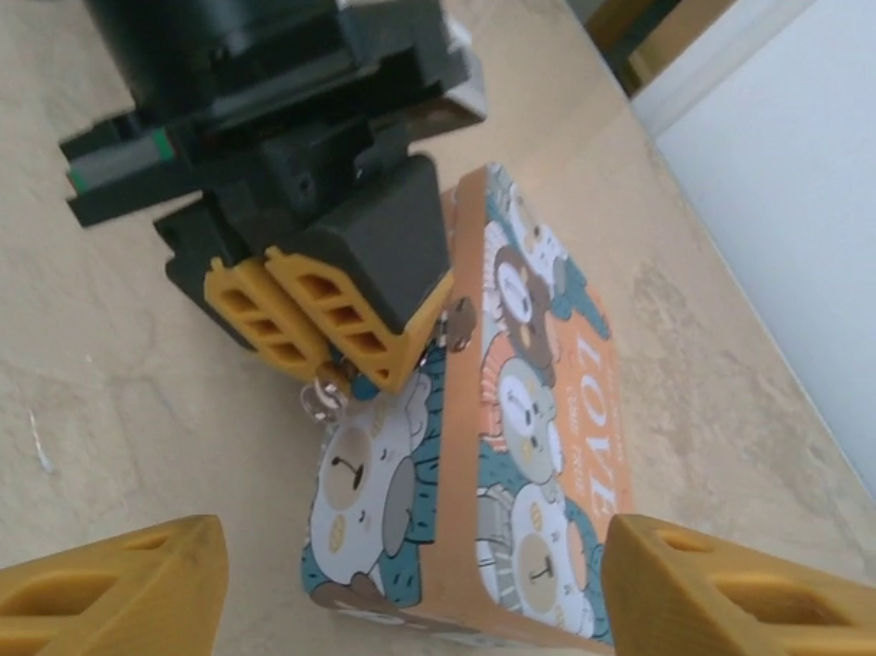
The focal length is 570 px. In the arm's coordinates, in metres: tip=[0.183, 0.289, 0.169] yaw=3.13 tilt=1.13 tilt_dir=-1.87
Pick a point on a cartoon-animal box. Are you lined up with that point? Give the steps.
Cartoon-animal box: pixel (474, 488)
Spot straight below the gripper: (196, 628)
Gap right in the image ≈ 0.048 m
Gap up in the image ≈ 0.031 m
Image right, in the arm's axes = (cos(yaw), sin(yaw)) = (cos(3.13), sin(3.13)) = (-1.000, 0.012)
Image up, in the arm's axes = (-sin(yaw), cos(yaw)) = (-0.012, -1.000)
Move = gap right * image right + gap up * image up = 0.048 * (-1.000, 0.012) + 0.031 * (-0.012, -1.000) = (-0.048, -0.030) m
Goal = tip + move = (0.183, 0.289) + (-0.048, -0.030) = (0.135, 0.259) m
Length of the move = sqrt((-0.048)^2 + (-0.030)^2) = 0.057 m
Lined up (within 0.02 m)? 0.057 >= 0.02, so no
